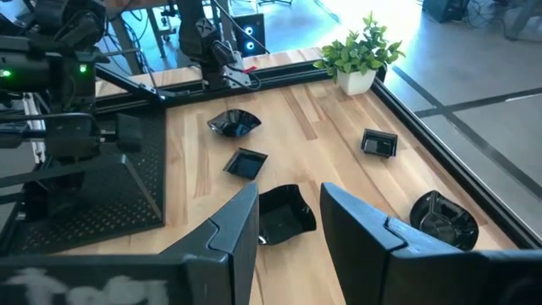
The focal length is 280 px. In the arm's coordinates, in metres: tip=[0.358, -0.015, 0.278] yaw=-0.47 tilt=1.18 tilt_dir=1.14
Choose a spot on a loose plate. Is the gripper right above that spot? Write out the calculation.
Loose plate: at (284, 215)
Spot straight below the gripper: below the picture
Gap right in the picture ≈ -0.017 m
Gap up in the picture ≈ 0.177 m
Picture right, in the arm's axes = (cos(yaw), sin(yaw)) = (cos(-0.47), sin(-0.47)) = (0.892, -0.453)
Picture up, in the arm's axes = (-sin(yaw), cos(yaw)) = (0.453, 0.892)
Move = gap right · picture right + gap up · picture up = -0.017 · (0.892, -0.453) + 0.177 · (0.453, 0.892) = (0.065, 0.166) m
Target = tip + move = (0.358, -0.015) + (0.065, 0.166) = (0.423, 0.151) m
Length of the move = √(0.065² + 0.166²) = 0.178 m
Lined up (within 0.02 m)? 0.178 ≥ 0.02, so no
